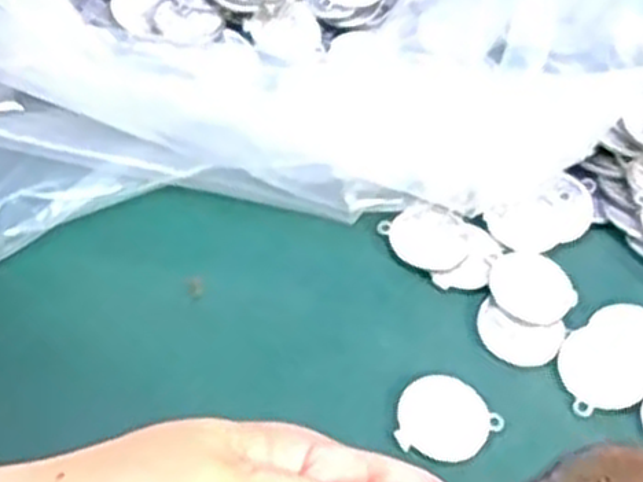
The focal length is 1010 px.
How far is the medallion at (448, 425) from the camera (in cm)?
33.7
